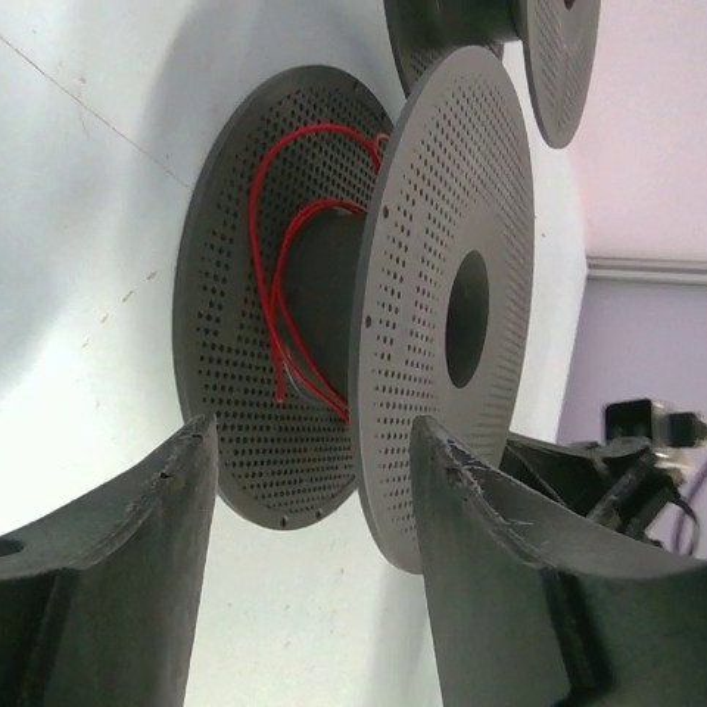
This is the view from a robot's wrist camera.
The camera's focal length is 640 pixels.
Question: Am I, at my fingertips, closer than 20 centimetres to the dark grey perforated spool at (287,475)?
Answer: yes

